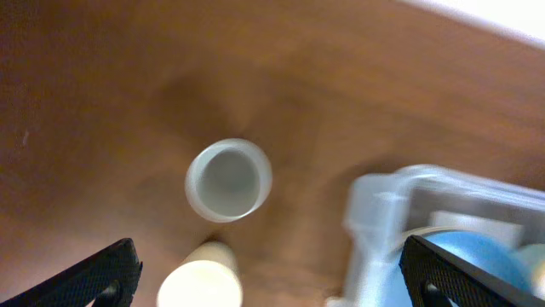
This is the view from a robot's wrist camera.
The blue plate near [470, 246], left or right of the fingertips, and how much in cm? Just the number. Count right as positive. Answer: +23.6
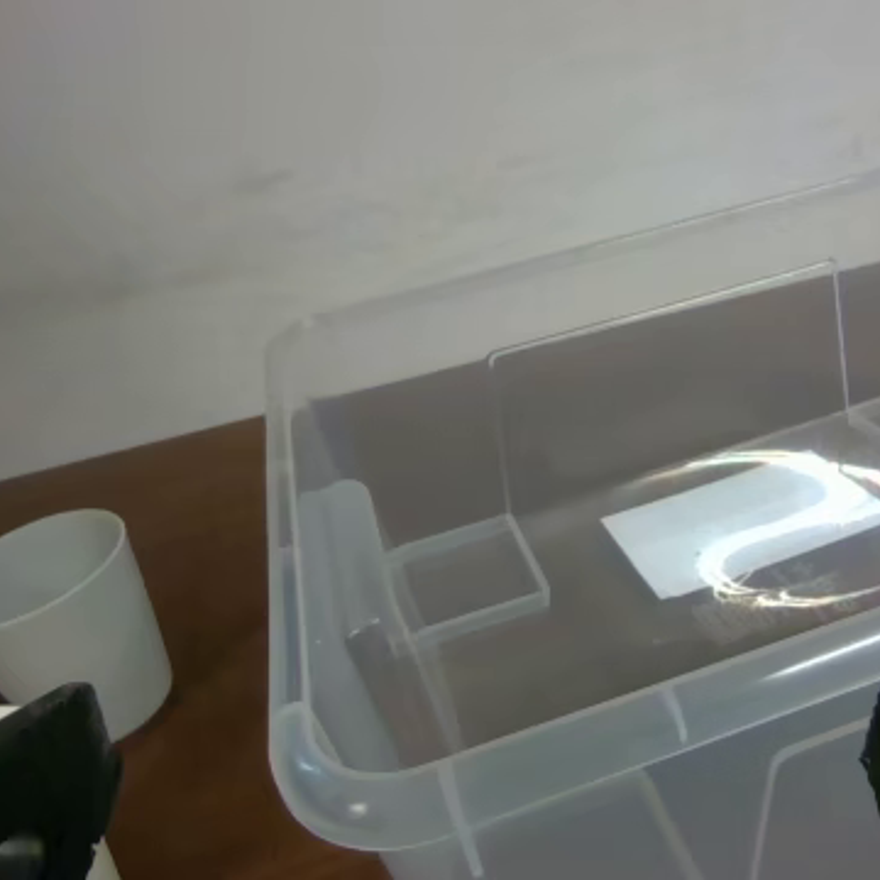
The white plastic cup near [74, 609], left or right of the fingertips, and how much in cm? Just the number. Positive means right. Answer: -16.2
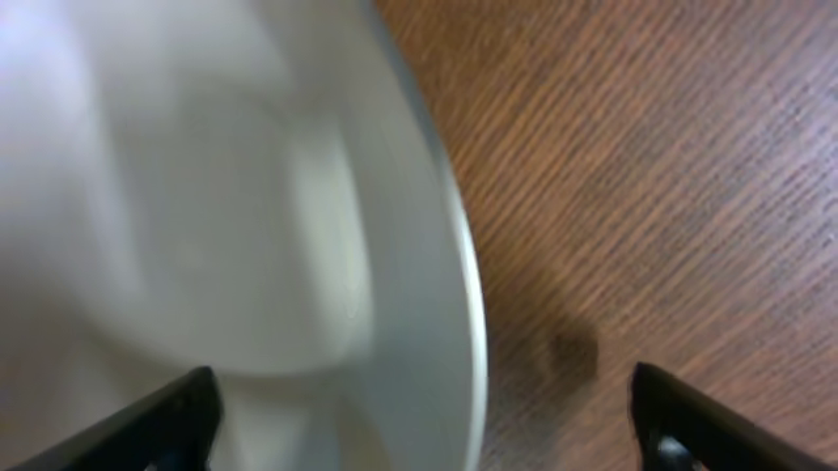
The white bowl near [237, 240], left or right of the fingertips, and how much in cm? Just the number. Count right as positive. Answer: -5.6
